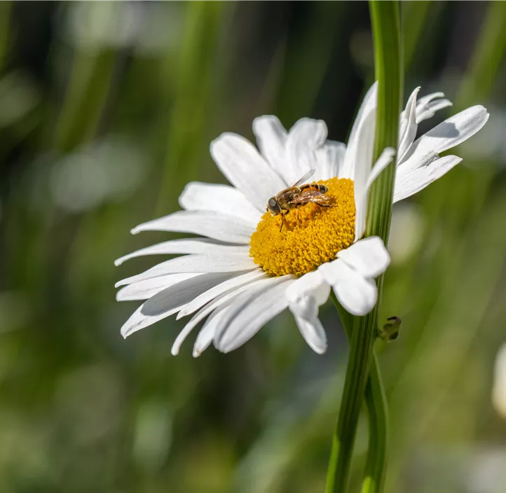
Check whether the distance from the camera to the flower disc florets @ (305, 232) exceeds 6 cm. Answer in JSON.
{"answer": true}

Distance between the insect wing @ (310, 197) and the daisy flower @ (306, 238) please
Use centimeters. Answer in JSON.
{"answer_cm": 0.9}

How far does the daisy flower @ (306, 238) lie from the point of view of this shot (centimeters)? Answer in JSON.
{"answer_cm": 14.7}

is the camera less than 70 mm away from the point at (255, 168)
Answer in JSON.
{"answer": false}

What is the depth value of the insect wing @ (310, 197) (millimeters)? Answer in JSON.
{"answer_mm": 154}

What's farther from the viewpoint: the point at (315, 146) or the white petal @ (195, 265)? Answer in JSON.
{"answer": "point at (315, 146)"}

